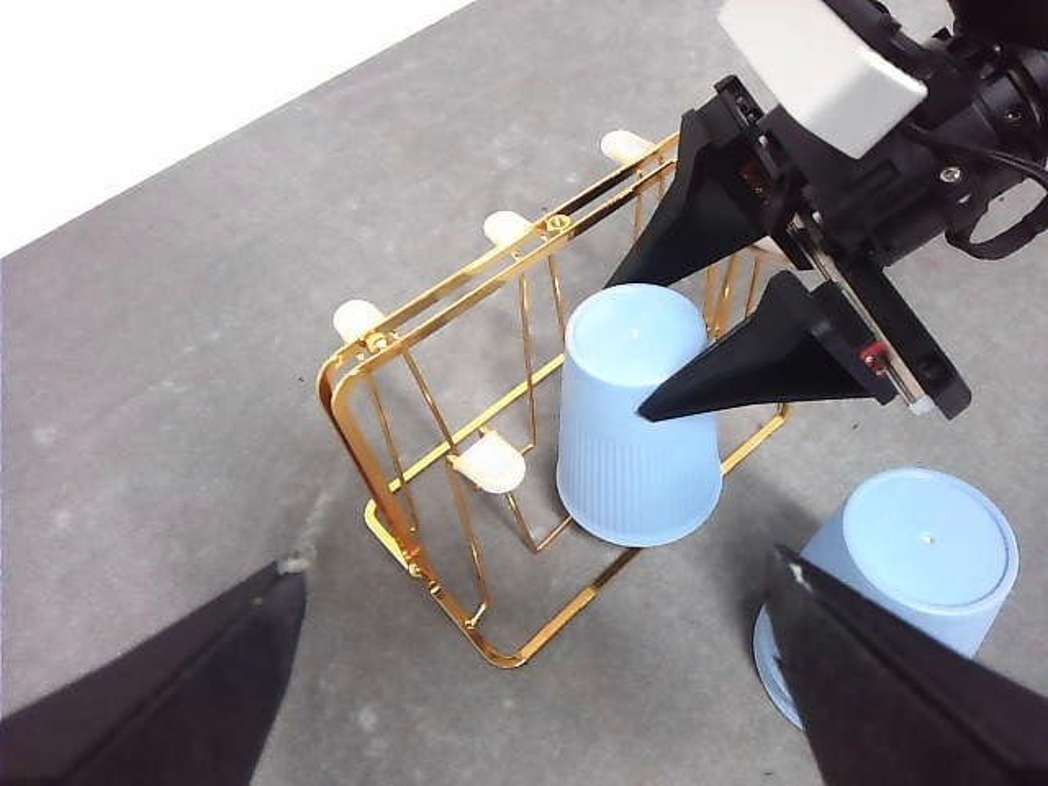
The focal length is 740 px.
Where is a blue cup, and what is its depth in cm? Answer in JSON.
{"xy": [634, 441], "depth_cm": 29.8}
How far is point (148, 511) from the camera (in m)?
0.440
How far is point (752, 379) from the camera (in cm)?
25.9
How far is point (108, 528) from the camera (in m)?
0.435
